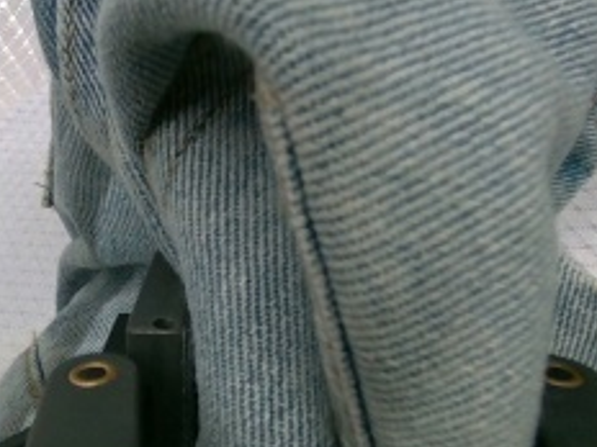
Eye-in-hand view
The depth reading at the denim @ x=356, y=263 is 6 centimeters.
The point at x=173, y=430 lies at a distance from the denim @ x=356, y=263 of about 4 centimeters.
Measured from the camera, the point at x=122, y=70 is 6 centimeters away.
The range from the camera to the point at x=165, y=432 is 8 centimeters.
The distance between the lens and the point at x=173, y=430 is 8 centimeters.
